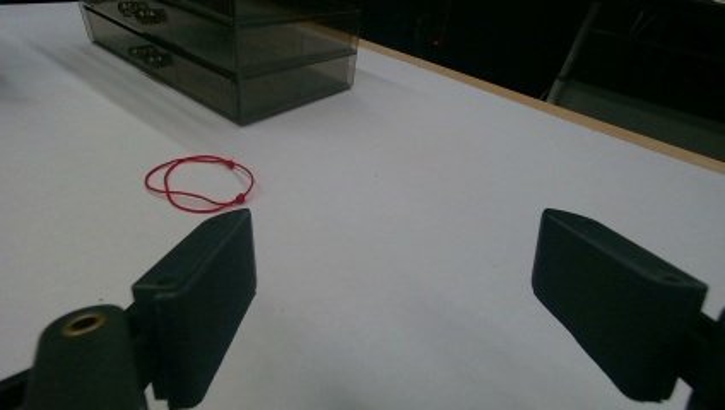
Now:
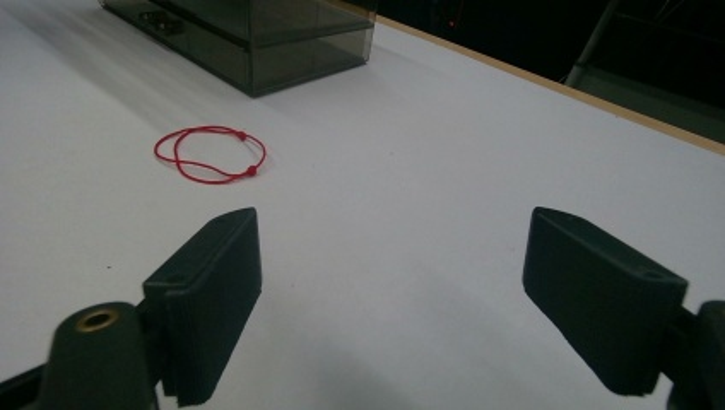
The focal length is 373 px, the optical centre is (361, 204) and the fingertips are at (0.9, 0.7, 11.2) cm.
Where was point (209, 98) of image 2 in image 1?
[198, 128]
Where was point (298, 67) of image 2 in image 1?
[284, 94]
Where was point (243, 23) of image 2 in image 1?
[230, 54]
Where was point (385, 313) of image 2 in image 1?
[376, 333]
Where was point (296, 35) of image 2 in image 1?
[282, 64]
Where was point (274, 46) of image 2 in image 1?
[260, 76]
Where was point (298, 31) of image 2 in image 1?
[283, 61]
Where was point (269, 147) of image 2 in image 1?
[257, 174]
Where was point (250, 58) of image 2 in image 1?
[237, 89]
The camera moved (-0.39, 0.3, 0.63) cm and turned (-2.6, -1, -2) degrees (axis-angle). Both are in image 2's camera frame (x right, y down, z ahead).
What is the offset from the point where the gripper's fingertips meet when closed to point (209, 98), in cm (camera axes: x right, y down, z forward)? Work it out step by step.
Same point in image 1: (198, 128)
Lens distortion: small
With the camera's turn undone = (198, 128) rotated by (2.6, 1, 2) degrees = (207, 105)
Shift in y = 105 - 98 = 7 px, too small to triangulate
Estimated depth ~ 25.9 cm
Right of the camera = (x - centre x) * depth / focal length = (209 - 361) * 25.9 / 373 = -10.6 cm
Down from the camera = (y - centre y) * depth / focal length = (98 - 204) * 25.9 / 373 = -7.4 cm
Offset = (right, down, depth) - fingertips = (-10.6, -7.4, 25.9) - (0.9, 0.7, 11.2) = (-11.5, -8.1, 14.7) cm
If I closed now, would that point be between the fingertips? no
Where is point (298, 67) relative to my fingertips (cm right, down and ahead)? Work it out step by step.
Same point in image 1: (284, 94)
Lens distortion: small
With the camera's turn undone = (284, 94) rotated by (2.6, 1, 2) degrees = (294, 73)
Shift in y = 73 - 67 = 6 px, too small to triangulate
Estimated depth ~ 28.5 cm
Right of the camera ~ -4.9 cm
Down from the camera ~ -10.6 cm
Offset = (right, down, depth) - fingertips = (-4.9, -10.6, 28.5) - (0.9, 0.7, 11.2) = (-5.8, -11.3, 17.3) cm
If I closed now, would that point be between the fingertips? no
